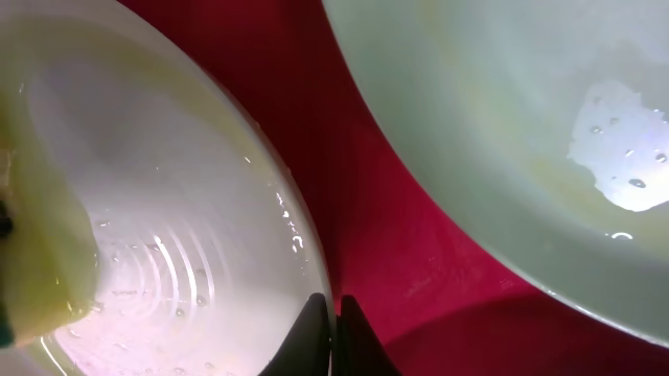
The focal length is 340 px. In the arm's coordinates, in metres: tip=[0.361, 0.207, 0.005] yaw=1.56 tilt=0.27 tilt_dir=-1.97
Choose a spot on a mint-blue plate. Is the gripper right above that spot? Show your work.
Mint-blue plate: pixel (501, 124)
Going straight down, the gripper lands at: (338, 291)
Gap right in the picture ~ 0.036 m
Gap up in the picture ~ 0.053 m
Picture right, in the arm's axes = (cos(yaw), sin(yaw)) = (cos(1.56), sin(1.56)) = (0.011, 1.000)
Picture up, in the arm's axes = (-sin(yaw), cos(yaw)) = (-1.000, 0.011)
Move = gap right * picture right + gap up * picture up = 0.036 * (0.011, 1.000) + 0.053 * (-1.000, 0.011) = (-0.053, 0.037) m
Target = tip + move = (0.361, 0.207) + (-0.053, 0.037) = (0.308, 0.244) m
Distance to move = sqrt((-0.053)**2 + 0.037**2) = 0.065 m
Lined up (within 0.02 m)? 0.065 >= 0.02, so no
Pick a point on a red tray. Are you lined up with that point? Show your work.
Red tray: pixel (419, 260)
Going straight down, the gripper lands at: (338, 291)
Gap right in the picture ~ 0.023 m
Gap up in the picture ~ 0.014 m
Picture right, in the arm's axes = (cos(yaw), sin(yaw)) = (cos(1.56), sin(1.56)) = (0.011, 1.000)
Picture up, in the arm's axes = (-sin(yaw), cos(yaw)) = (-1.000, 0.011)
Move = gap right * picture right + gap up * picture up = 0.023 * (0.011, 1.000) + 0.014 * (-1.000, 0.011) = (-0.014, 0.023) m
Target = tip + move = (0.361, 0.207) + (-0.014, 0.023) = (0.347, 0.230) m
Distance to move = sqrt((-0.014)**2 + 0.023**2) = 0.027 m
Lined up (within 0.02 m)? 0.027 >= 0.02, so no
